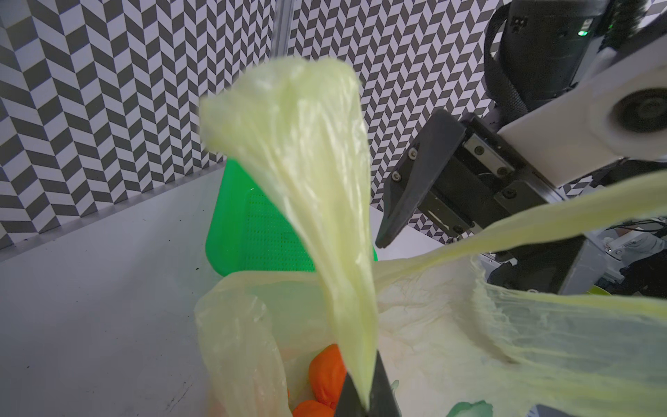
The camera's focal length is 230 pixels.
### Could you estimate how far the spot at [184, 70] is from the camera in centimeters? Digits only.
43.0

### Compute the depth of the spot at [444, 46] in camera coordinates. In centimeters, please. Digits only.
55.0

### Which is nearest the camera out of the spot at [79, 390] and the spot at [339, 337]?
spot at [339, 337]

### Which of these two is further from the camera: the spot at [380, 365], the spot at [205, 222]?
spot at [205, 222]

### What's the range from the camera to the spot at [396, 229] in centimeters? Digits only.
13.7

